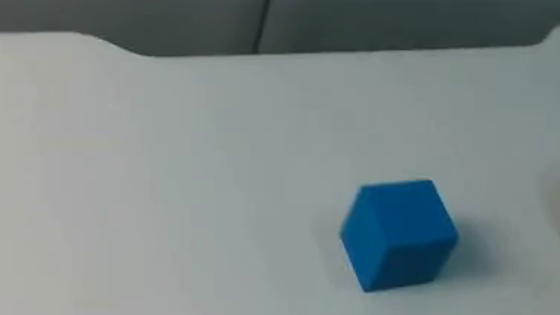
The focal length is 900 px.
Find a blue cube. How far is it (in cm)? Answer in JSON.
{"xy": [399, 232], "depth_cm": 54.1}
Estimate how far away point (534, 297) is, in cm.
60.0
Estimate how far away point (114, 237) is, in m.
0.55
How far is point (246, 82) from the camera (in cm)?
67.6
